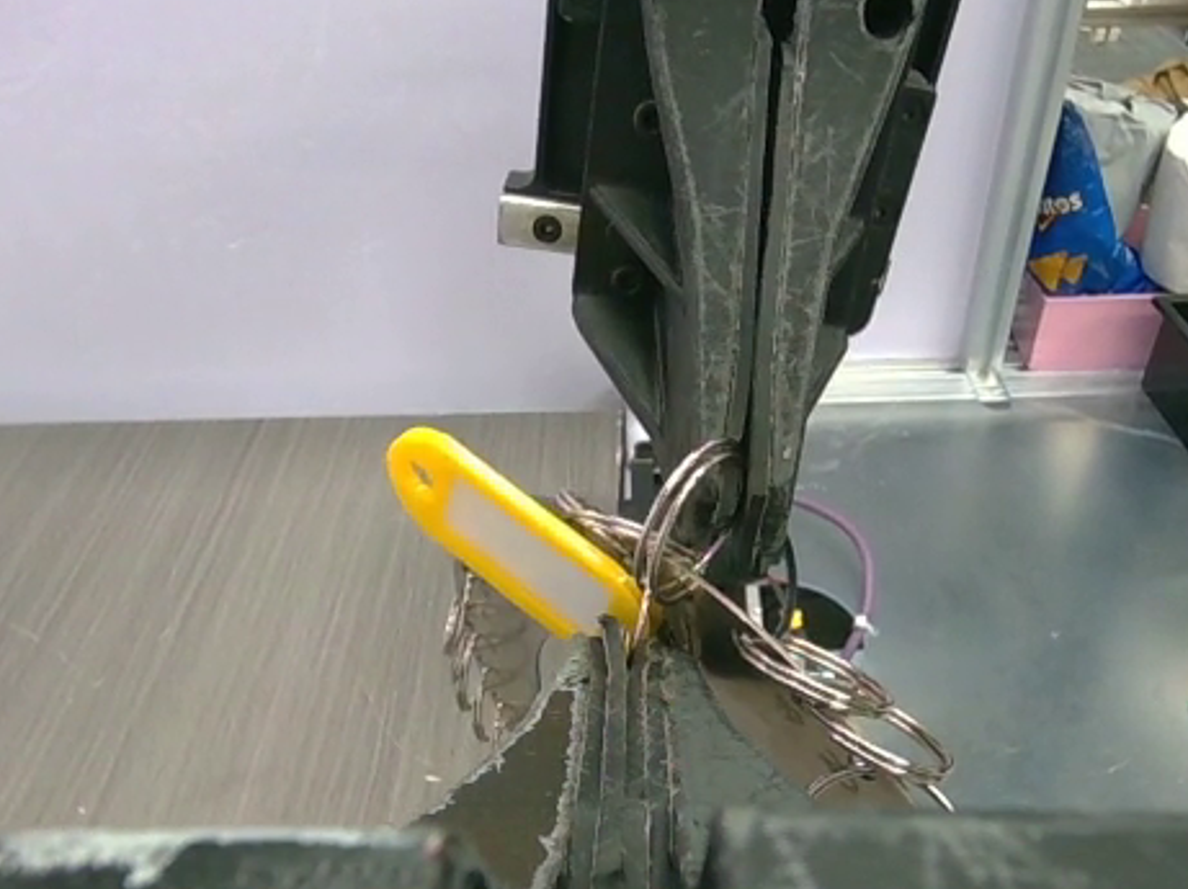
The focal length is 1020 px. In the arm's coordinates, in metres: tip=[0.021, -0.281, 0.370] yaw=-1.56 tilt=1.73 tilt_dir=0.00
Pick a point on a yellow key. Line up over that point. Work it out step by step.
Yellow key: at (462, 503)
Where the gripper would land: (628, 665)
Error right in the image ≈ -0.024 m
Error up in the image ≈ 0.015 m
Image right, in the arm's axes = (cos(yaw), sin(yaw)) = (cos(-1.56), sin(-1.56)) = (0.011, -1.000)
Image up, in the arm's axes = (-sin(yaw), cos(yaw)) = (1.000, 0.011)
Move = error right · image right + error up · image up = -0.024 · (0.011, -1.000) + 0.015 · (1.000, 0.011) = (0.015, 0.024) m
Goal = tip + move = (0.021, -0.281) + (0.015, 0.024) = (0.036, -0.257) m
Length of the move = √(0.015² + 0.024²) = 0.028 m
Lined up to begin with (within 0.02 m)? 0.028 ≥ 0.02, so no
